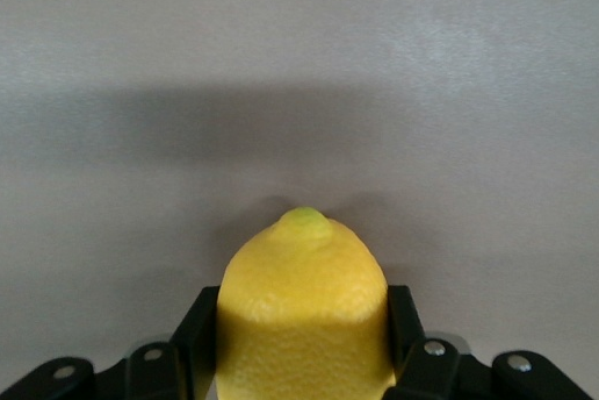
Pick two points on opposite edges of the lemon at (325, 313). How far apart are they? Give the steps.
Actual size ≈ 5.2 cm
Opposite edges: (217, 313), (385, 313)
Apparent size = 385 - 217 = 168 px
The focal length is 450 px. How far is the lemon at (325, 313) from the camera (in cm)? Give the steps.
Depth = focal length · actual size / apparent size = 450 · 5.2 / 168 = 13.9 cm
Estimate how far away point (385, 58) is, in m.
0.17
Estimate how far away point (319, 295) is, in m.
0.13
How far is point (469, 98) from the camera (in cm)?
16.6
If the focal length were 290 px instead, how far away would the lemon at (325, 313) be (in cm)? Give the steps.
Depth = focal length · actual size / apparent size = 290 · 5.2 / 168 = 9.0 cm
